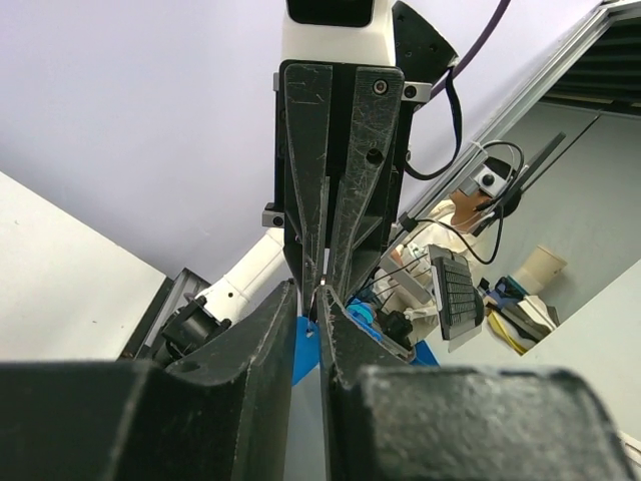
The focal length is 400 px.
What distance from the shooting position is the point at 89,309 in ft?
1.967

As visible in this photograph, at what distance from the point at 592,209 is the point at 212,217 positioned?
10.979 feet

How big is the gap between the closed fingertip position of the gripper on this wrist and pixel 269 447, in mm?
65

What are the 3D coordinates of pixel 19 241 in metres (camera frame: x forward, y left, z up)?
(0.605, 0.465, 0.006)

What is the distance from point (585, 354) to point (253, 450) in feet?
8.675

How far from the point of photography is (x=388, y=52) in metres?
0.197

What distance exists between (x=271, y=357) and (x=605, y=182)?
3946mm

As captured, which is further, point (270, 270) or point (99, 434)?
point (270, 270)

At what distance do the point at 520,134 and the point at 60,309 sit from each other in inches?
183.18

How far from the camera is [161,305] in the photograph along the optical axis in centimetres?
72.6

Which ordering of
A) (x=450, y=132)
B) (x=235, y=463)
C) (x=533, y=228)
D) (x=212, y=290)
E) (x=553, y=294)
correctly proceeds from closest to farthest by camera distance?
(x=235, y=463) → (x=212, y=290) → (x=450, y=132) → (x=553, y=294) → (x=533, y=228)

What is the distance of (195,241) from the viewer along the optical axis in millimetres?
832

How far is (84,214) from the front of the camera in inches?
31.07

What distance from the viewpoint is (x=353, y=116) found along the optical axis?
0.182 metres

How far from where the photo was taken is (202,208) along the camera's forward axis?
0.804 metres

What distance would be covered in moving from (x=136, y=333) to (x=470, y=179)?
666mm

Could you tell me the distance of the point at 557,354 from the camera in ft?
7.494

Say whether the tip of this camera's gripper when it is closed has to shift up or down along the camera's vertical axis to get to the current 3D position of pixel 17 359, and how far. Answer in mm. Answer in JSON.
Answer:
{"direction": "down", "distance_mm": 120}

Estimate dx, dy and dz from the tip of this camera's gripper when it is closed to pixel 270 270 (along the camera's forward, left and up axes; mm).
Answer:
(412, 63, -18)

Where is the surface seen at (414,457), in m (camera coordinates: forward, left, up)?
(0.029, -0.007, -0.016)

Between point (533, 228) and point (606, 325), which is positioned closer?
point (606, 325)

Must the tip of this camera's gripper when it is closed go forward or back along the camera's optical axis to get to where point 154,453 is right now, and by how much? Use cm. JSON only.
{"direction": "back", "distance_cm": 11.1}

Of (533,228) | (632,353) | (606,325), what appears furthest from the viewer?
(533,228)

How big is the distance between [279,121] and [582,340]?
8.581 feet

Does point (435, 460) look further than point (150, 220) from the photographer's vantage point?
No

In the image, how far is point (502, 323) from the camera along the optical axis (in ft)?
8.730

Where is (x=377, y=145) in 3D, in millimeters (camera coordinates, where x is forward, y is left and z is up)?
(182, -27, 46)
